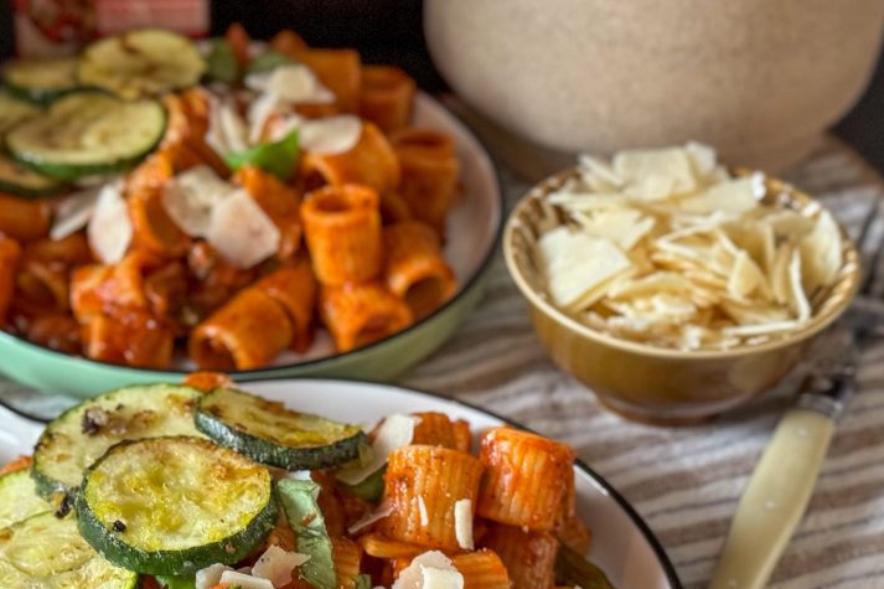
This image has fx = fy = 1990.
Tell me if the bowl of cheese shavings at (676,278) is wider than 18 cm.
no
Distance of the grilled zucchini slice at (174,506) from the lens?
50.5 cm
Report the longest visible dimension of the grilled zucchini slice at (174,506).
5.0 cm
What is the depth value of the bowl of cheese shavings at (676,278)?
62.3 cm
